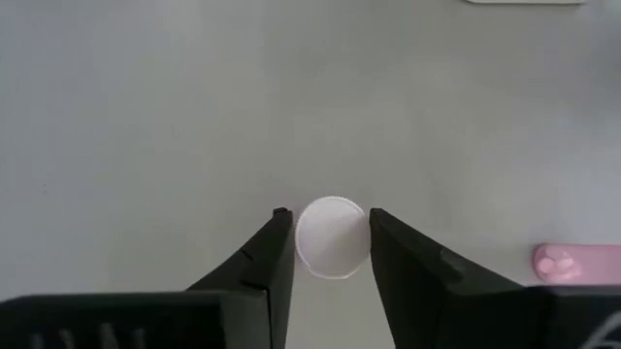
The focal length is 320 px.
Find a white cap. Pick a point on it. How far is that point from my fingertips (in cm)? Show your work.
Where the fingertips would meet: at (339, 224), depth ≈ 10.9 cm
White cap: at (333, 231), depth ≈ 9.8 cm
Forward = object depth − fingertip depth = 9.8 − 10.9 = -1.1 cm
Right of the fingertips ≈ -0.3 cm
Down from the fingertips ≈ 0.0 cm
Distance = √(forward² + right² + down²) = √((-1.1)² + (-0.3)² + 0.0²) = 1.1 cm
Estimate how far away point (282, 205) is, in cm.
15.9
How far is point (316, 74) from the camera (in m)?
0.177
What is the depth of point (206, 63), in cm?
16.8
